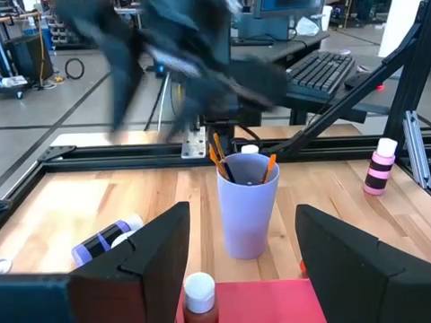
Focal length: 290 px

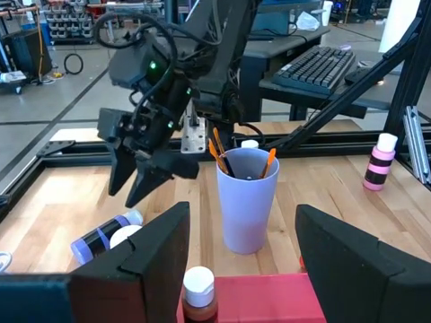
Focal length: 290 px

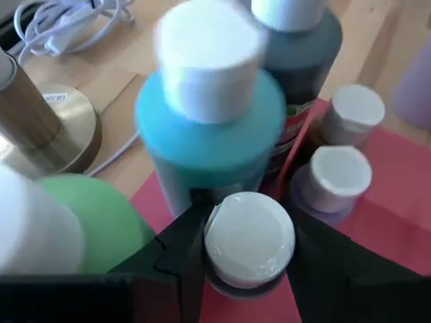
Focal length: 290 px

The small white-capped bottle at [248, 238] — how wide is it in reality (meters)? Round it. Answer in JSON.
{"value_m": 0.03}
